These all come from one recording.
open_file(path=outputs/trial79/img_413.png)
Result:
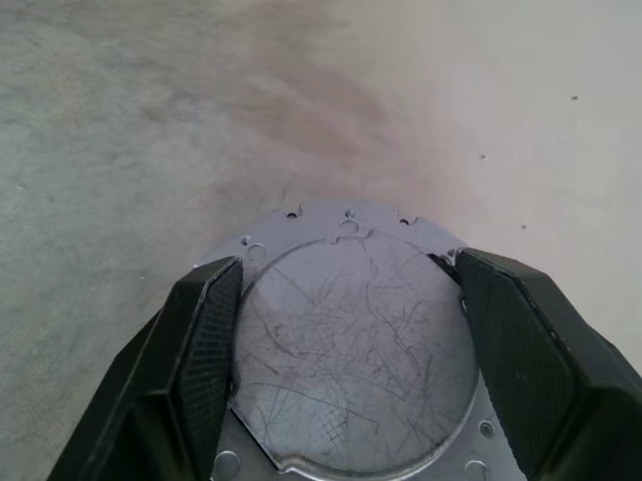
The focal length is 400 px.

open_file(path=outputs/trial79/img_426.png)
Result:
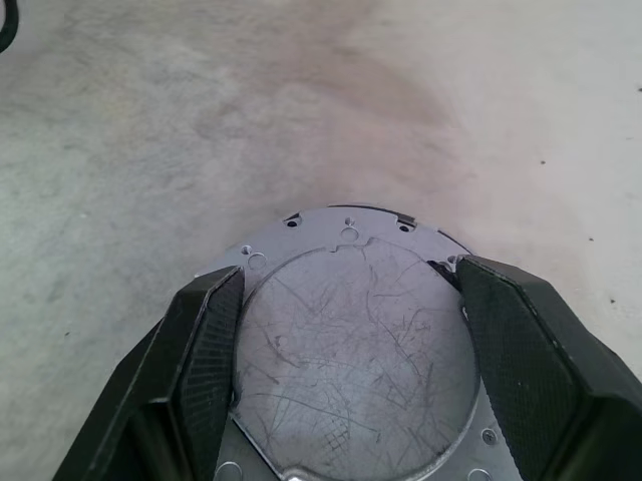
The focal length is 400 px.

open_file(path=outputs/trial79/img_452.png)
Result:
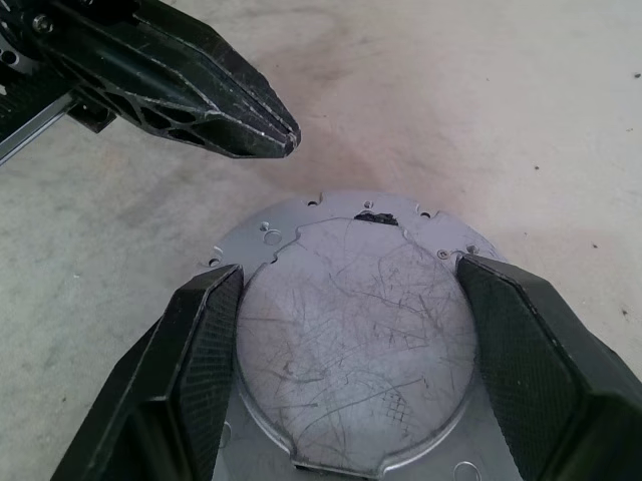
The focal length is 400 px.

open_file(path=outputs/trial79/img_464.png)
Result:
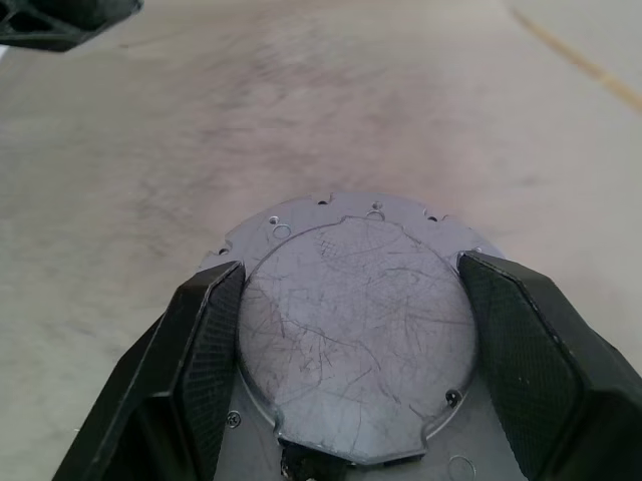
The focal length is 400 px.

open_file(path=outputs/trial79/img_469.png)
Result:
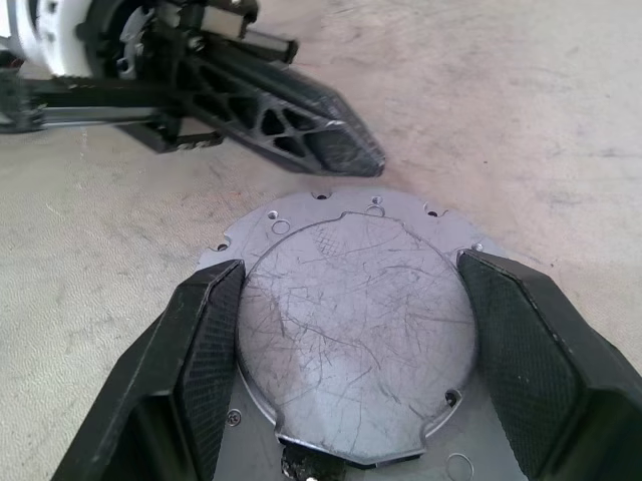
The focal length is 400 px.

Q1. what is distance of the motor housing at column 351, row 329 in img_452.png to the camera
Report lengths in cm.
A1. Around 9.4 centimetres

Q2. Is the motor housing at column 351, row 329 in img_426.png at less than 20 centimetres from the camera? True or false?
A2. True

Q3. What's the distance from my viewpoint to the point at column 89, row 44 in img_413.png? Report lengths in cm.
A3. Around 20.5 centimetres

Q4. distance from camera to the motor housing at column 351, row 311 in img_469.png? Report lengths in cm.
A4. Around 9.3 centimetres

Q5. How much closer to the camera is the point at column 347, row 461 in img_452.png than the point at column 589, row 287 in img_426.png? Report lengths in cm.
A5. 6.3 centimetres

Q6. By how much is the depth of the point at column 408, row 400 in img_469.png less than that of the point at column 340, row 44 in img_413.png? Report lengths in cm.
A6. 14.8 centimetres

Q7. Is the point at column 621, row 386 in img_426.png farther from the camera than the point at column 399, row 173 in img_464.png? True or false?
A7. False

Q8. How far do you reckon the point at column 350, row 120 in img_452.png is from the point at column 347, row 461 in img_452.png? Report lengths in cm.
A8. Around 15.8 centimetres

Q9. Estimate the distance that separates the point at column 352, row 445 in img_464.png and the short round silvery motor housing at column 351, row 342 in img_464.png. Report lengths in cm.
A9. Around 2.1 centimetres

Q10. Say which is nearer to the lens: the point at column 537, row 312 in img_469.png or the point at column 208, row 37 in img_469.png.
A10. The point at column 537, row 312 in img_469.png

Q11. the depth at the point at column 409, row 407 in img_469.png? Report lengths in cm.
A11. Around 8.0 centimetres

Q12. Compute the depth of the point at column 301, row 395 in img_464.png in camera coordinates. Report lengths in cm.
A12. Around 8.0 centimetres

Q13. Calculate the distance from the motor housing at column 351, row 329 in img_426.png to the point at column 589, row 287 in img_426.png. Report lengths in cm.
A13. Around 10.0 centimetres

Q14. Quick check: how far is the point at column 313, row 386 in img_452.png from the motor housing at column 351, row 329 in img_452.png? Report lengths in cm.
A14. Around 1.6 centimetres

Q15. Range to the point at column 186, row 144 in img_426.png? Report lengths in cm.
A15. Around 17.2 centimetres

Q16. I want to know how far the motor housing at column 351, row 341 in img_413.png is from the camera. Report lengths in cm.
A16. Around 9.0 centimetres

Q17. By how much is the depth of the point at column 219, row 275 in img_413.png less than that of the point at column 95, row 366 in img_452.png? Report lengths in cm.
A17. 4.4 centimetres

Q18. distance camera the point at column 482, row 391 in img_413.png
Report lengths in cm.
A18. Around 8.6 centimetres

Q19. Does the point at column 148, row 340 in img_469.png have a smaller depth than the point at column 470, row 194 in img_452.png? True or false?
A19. True

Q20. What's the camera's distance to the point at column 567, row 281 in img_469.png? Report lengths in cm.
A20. Around 13.1 centimetres

